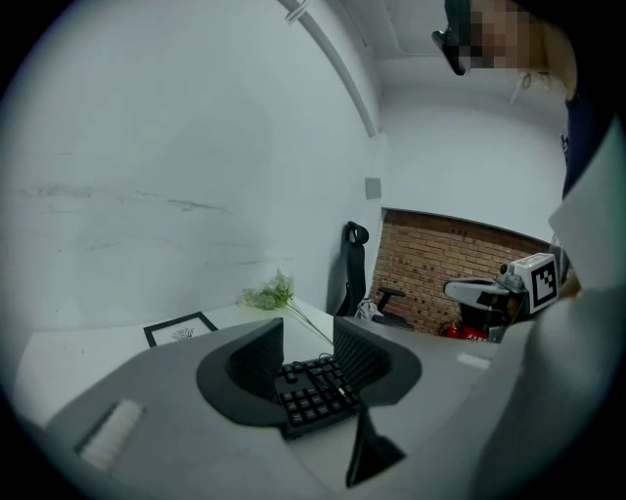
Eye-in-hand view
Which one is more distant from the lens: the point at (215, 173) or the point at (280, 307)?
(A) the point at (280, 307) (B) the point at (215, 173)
(A) the point at (280, 307)
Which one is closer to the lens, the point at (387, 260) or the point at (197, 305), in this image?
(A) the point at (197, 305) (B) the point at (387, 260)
(A) the point at (197, 305)
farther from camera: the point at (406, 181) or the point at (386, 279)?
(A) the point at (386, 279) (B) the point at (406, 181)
(A) the point at (386, 279)
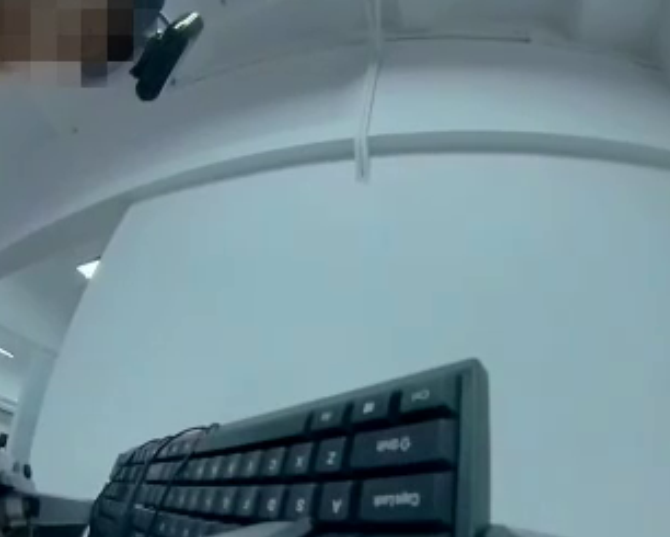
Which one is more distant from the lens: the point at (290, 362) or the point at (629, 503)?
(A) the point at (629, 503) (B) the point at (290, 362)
(B) the point at (290, 362)
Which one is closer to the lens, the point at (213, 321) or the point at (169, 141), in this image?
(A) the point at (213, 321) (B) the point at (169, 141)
(A) the point at (213, 321)
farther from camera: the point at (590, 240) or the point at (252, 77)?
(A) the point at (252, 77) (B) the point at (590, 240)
(A) the point at (252, 77)
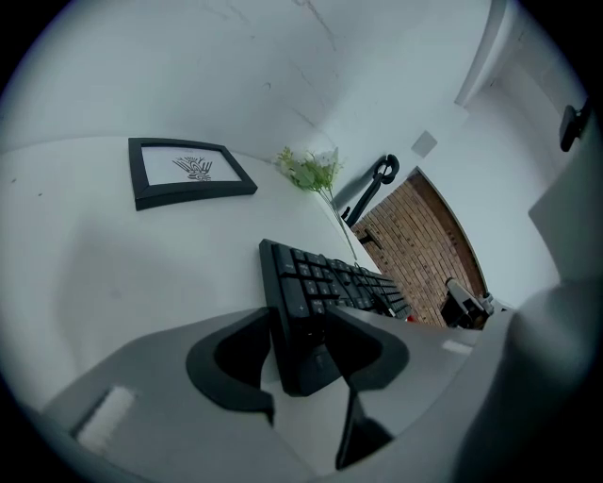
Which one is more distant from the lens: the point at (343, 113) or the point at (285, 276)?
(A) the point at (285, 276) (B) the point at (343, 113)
(B) the point at (343, 113)
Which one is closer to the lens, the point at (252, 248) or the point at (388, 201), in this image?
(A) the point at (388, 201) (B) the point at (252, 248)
(B) the point at (252, 248)
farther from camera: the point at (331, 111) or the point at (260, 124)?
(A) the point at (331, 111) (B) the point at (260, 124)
(A) the point at (331, 111)
